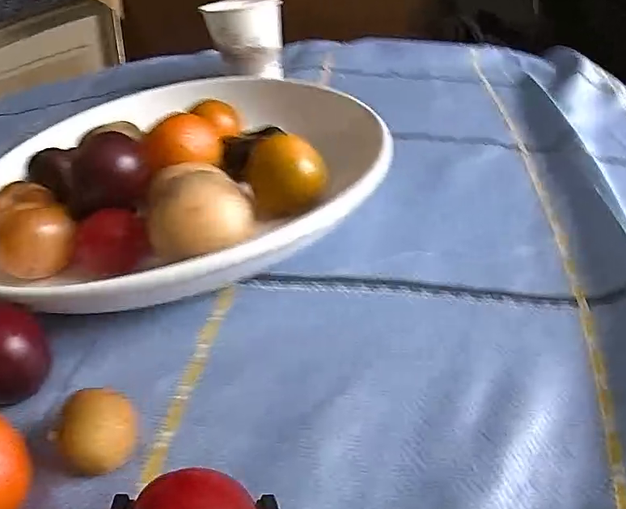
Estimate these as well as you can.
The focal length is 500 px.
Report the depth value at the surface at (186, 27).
roughly 122.9 centimeters

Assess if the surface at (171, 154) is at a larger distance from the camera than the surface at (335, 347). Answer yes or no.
yes

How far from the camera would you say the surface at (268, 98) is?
roughly 34.8 centimeters

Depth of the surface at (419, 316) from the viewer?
roughly 19.9 centimeters

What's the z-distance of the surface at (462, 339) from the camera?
roughly 18.8 centimeters

